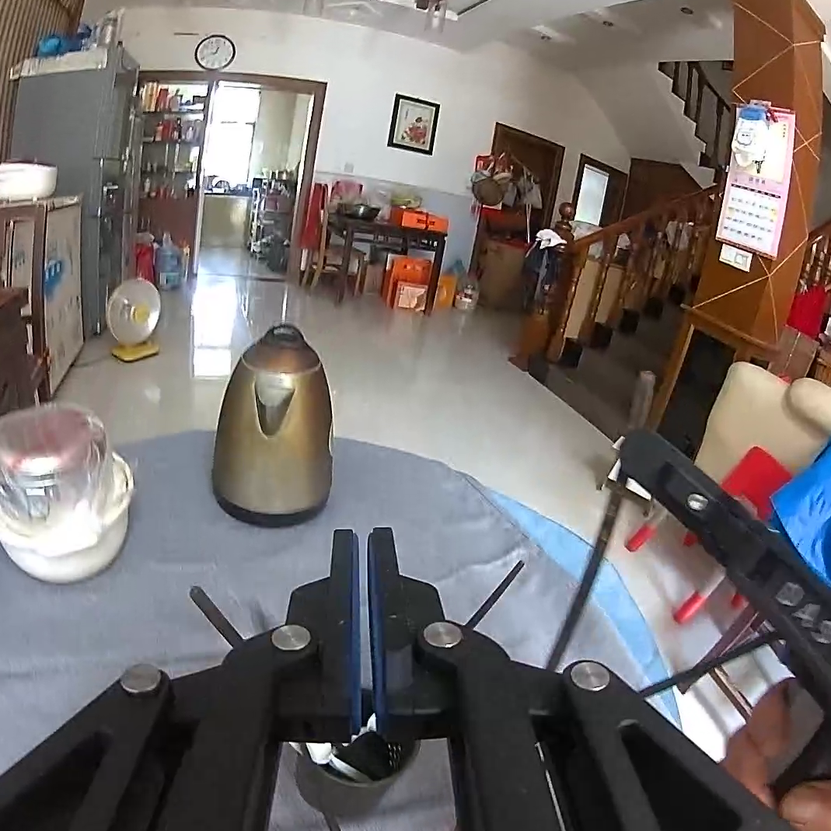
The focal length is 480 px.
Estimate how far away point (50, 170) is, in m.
1.613
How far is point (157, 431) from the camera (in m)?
1.793
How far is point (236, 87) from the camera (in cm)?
347.1
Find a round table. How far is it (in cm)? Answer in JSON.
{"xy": [60, 633], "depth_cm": 36.7}
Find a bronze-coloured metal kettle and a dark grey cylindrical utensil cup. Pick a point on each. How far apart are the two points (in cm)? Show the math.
Bronze-coloured metal kettle: at (274, 446), depth ≈ 53.0 cm
Dark grey cylindrical utensil cup: at (355, 788), depth ≈ 24.3 cm
Gap across the image ≈ 22.9 cm
Depth gap = 53.0 - 24.3 = 28.7 cm
Total distance = sqrt(gap across the image^2 + depth gap^2) = sqrt(22.9^2 + 28.7^2) = 36.7 cm
